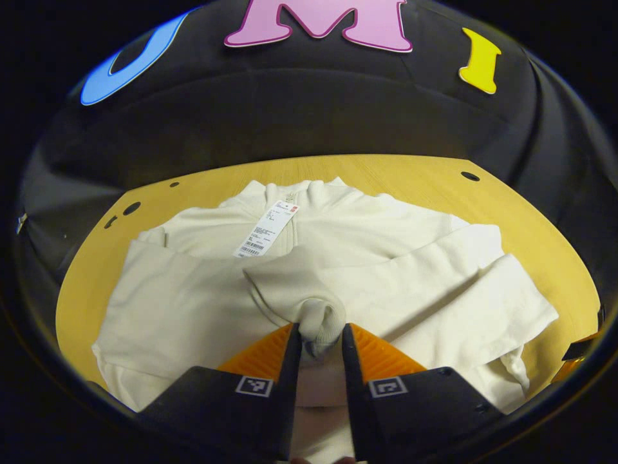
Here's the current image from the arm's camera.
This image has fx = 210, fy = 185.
point (452, 125) z distance from camera (mm): 371
sensor-to-point (443, 364) distance (mm): 87
dist point (469, 233) to point (452, 125) (mm): 406
